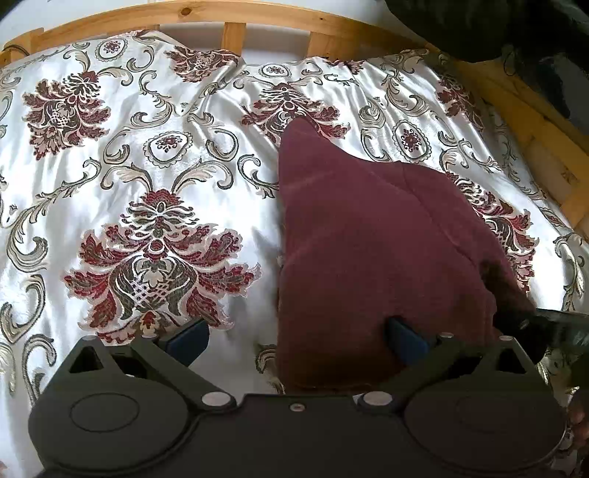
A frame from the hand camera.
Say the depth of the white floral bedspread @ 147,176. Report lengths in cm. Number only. 26.2
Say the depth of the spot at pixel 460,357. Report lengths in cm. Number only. 7.6
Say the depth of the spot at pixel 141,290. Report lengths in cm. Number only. 18.2
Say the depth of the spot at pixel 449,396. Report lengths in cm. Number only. 5.5
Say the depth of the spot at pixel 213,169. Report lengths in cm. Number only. 28.9
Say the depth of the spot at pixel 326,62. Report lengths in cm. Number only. 46.8
